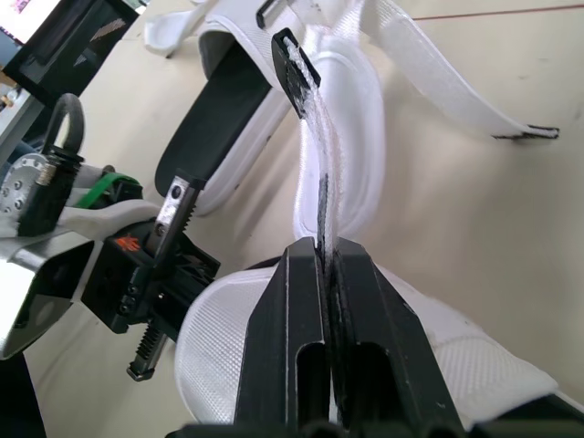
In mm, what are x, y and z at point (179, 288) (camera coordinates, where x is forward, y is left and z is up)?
(180, 57, -33)

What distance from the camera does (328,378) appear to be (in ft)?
0.205

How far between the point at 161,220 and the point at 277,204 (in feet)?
0.260

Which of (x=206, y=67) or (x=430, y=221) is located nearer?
(x=430, y=221)

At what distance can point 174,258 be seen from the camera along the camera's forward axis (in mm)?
184

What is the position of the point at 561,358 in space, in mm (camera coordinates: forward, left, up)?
(119, -91, -45)

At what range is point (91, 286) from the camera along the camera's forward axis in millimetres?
173

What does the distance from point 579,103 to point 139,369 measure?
0.250 meters

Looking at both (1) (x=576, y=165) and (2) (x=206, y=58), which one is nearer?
(1) (x=576, y=165)

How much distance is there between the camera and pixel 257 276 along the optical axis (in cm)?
14.0

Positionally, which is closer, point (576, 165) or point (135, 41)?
point (576, 165)

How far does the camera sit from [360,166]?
0.144 m

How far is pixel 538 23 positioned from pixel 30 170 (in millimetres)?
278

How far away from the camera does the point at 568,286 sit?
126mm

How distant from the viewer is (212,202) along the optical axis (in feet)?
0.831

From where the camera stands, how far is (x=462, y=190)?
0.163 m

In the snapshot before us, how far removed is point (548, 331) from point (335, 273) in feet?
0.317

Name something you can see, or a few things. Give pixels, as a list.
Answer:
- thin strap [315, 129]
